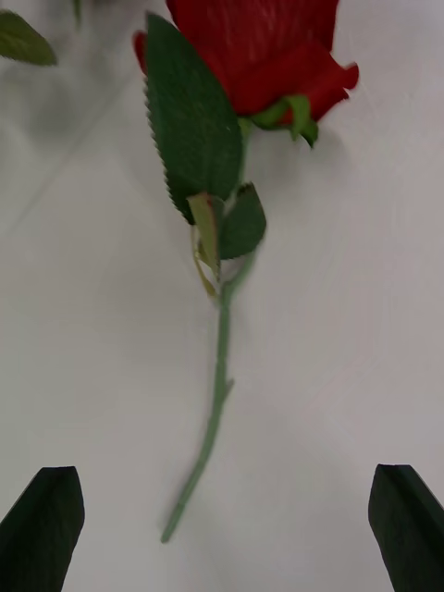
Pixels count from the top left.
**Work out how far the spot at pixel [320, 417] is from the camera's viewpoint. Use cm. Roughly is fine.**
~19 cm

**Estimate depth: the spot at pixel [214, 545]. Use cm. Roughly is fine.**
~22 cm

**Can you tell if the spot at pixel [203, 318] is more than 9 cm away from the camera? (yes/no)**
Yes

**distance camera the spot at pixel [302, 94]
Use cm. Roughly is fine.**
~13 cm

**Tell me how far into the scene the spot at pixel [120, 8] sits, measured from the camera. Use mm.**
~192 mm

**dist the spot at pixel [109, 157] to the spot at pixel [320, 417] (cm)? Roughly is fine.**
~18 cm

